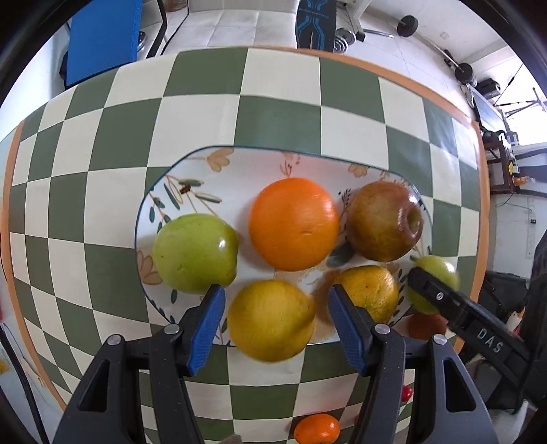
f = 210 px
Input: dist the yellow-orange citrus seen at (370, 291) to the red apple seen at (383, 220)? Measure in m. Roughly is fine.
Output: ~0.05 m.
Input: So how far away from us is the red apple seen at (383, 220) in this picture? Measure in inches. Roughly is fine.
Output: ~5 in.
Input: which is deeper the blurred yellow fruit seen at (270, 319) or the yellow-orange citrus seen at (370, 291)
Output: The yellow-orange citrus.
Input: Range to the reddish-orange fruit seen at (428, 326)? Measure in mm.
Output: ~177 mm.
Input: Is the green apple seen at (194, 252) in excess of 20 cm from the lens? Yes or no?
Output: No.
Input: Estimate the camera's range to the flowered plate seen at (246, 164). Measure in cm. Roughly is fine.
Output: ~15 cm.
